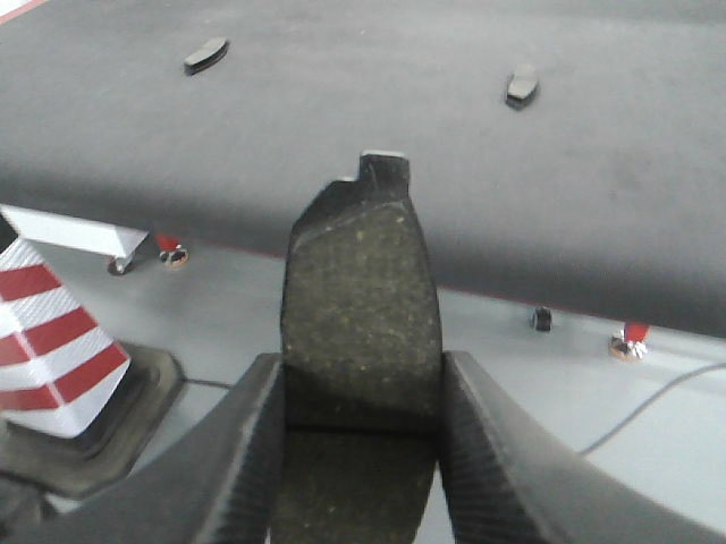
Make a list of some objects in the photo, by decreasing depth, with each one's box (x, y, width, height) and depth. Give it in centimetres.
red white striped cone: [0, 239, 129, 200], 111.8 cm
small grey metal object: [184, 37, 46, 38], 86.0 cm
small grey metal object: [506, 63, 33, 47], 74.3 cm
small grey metal object: [281, 152, 161, 281], 11.9 cm

